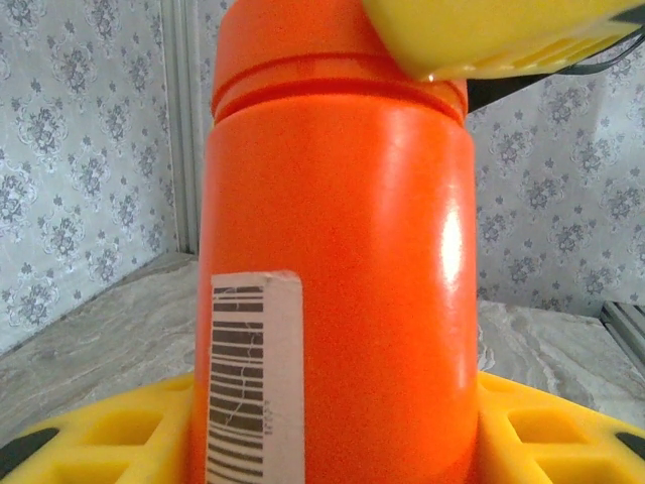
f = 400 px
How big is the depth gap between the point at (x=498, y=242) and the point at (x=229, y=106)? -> about 57.7 centimetres
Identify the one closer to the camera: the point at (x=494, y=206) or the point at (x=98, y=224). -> the point at (x=98, y=224)
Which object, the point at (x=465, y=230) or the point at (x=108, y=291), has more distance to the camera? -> the point at (x=108, y=291)
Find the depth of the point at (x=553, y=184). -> about 59.9 centimetres
